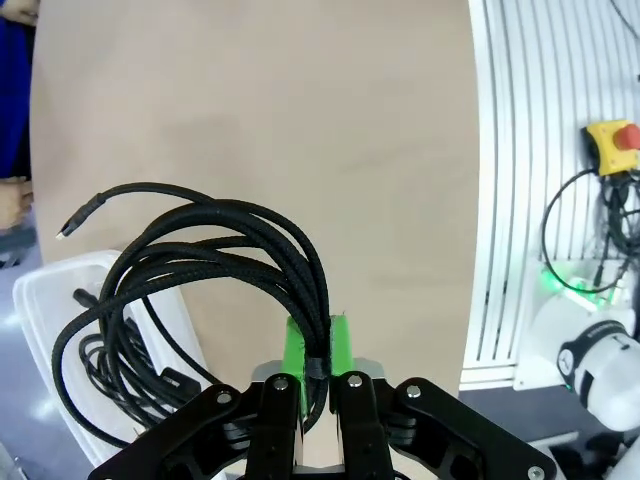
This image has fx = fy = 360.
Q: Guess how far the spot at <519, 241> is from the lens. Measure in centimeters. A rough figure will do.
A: 51 centimeters, roughly.
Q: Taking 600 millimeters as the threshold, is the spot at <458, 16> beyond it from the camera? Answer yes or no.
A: no
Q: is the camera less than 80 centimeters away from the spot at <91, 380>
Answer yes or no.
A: yes
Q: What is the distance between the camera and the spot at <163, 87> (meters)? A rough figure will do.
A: Roughly 0.37 meters.
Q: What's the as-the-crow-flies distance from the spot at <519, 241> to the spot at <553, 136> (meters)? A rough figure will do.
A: 0.18 meters
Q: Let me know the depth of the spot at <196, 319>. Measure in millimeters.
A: It's roughly 428 millimeters from the lens.
